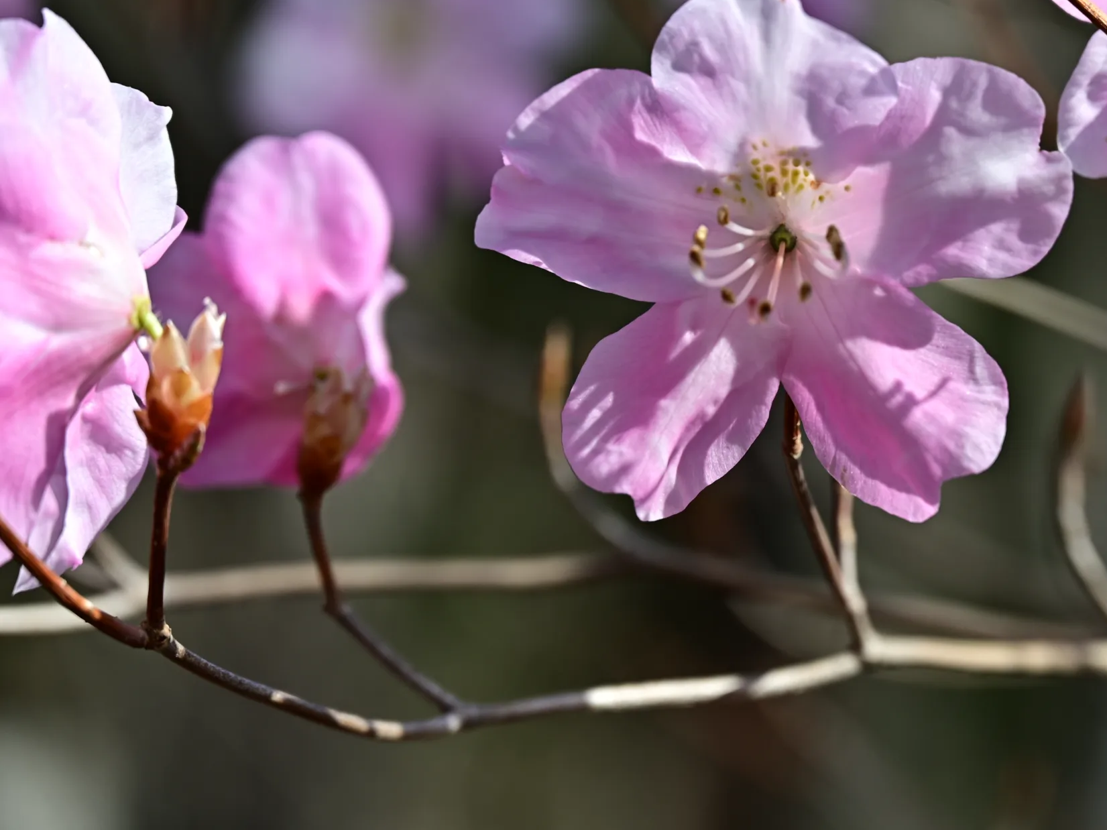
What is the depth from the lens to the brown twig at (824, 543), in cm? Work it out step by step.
Edge pixels: (788, 396), (868, 658)
Physical size across the view ≈ 2.6 cm
Apparent size = sqrt((868 - 788)^2 + (658 - 396)^2) = 274 px
Focal length ≈ 6190 px
Distance = focal length * physical size / apparent size = 6190 * 2.6 / 274 = 58.7 cm
